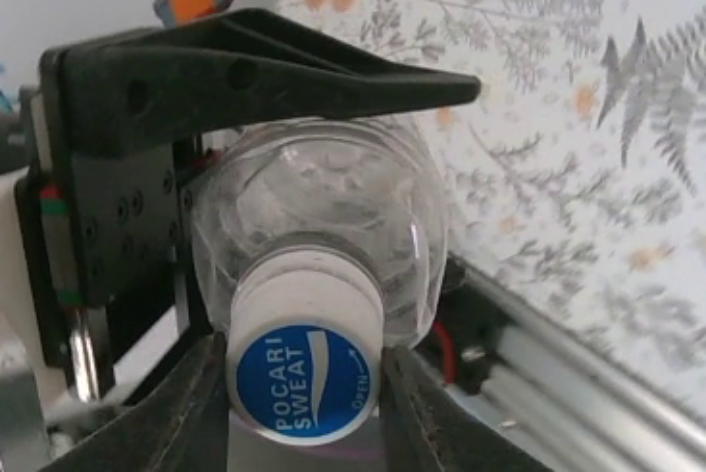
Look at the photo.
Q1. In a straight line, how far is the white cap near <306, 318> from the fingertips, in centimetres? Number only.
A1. 1.7

